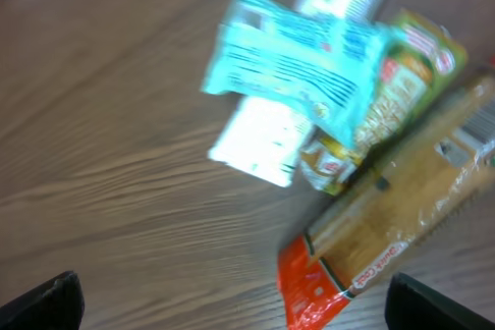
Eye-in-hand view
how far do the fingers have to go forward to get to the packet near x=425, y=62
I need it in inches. 6.2 inches
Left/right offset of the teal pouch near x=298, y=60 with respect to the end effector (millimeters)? right 45 millimeters
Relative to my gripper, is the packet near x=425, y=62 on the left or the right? right
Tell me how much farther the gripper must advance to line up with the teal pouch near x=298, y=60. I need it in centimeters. 17.1 centimeters
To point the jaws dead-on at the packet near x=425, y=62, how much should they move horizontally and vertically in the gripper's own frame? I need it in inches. right 5.0 inches, up 1.8 inches
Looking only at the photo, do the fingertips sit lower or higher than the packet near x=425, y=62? lower
